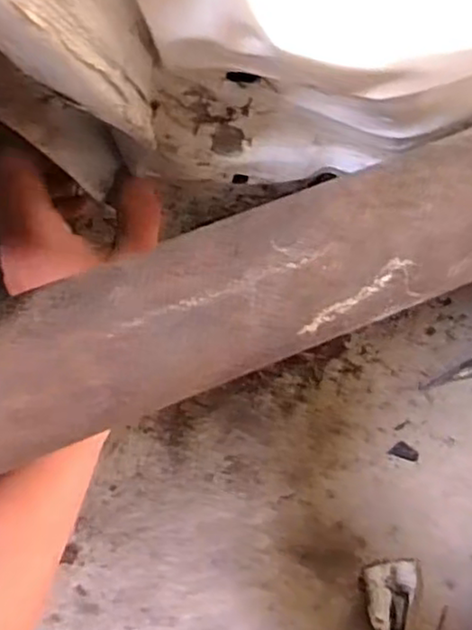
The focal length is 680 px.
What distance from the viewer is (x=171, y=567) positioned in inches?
24.33

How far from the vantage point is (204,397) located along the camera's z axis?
659 mm

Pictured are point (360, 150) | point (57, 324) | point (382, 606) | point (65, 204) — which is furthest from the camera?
point (382, 606)

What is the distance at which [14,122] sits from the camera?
29.5 cm

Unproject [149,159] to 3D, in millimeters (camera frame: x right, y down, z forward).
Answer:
(-43, -77, 348)

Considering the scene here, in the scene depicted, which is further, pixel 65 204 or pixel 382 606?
pixel 382 606

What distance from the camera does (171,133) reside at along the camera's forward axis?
33.9 centimetres

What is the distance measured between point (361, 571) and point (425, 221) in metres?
0.435

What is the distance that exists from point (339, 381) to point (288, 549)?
0.167m

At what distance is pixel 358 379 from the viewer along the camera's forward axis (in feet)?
2.181

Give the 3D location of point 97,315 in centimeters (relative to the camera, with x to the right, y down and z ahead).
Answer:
(-5.0, 0.0, 25.0)

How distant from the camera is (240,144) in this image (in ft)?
1.136

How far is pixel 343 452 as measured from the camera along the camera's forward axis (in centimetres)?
64.4

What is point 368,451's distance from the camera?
642 millimetres

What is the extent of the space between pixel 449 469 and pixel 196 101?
45.2cm

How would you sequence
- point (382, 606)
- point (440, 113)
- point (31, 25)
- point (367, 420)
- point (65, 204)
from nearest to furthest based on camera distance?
point (31, 25) < point (440, 113) < point (65, 204) < point (382, 606) < point (367, 420)

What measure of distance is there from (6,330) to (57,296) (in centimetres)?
2.2

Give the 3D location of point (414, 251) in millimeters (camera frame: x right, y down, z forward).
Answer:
(71, -25, 272)

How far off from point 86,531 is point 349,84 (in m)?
0.506

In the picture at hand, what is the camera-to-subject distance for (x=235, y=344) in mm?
261

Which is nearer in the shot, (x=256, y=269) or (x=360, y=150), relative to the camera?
(x=256, y=269)

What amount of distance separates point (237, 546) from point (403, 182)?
1.440 feet

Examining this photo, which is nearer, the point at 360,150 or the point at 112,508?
the point at 360,150
